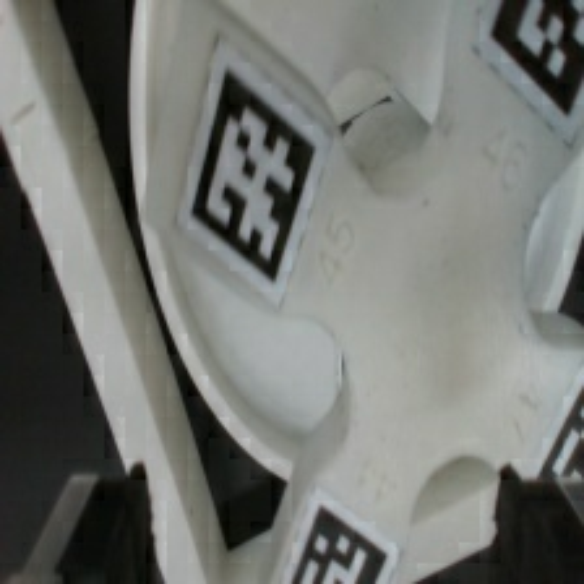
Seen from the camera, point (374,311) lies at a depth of 3.4 inches.
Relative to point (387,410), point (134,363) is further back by 3.5 inches.
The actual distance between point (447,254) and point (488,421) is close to 1.1 inches.
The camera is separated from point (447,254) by 3.4 inches.
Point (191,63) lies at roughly 3.0 inches from the camera.
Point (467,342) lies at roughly 3.6 inches from the camera.
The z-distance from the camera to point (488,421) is 3.8 inches.
